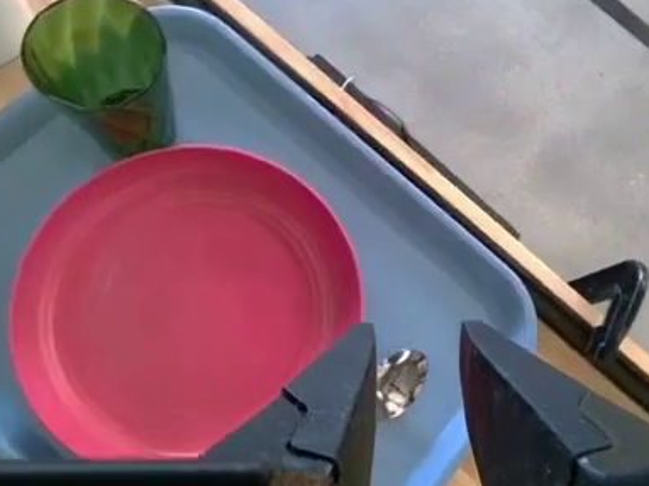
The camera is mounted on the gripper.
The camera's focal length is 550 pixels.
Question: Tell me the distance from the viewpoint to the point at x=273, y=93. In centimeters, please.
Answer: 48.9 centimeters

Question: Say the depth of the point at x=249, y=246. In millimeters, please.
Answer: 455 millimeters

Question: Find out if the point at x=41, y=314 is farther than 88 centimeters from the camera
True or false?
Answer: False

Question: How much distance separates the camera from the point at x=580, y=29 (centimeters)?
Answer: 159.2 centimeters

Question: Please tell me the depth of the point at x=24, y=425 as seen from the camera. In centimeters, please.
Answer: 41.1 centimeters

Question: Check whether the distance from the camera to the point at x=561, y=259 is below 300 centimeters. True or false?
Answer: True

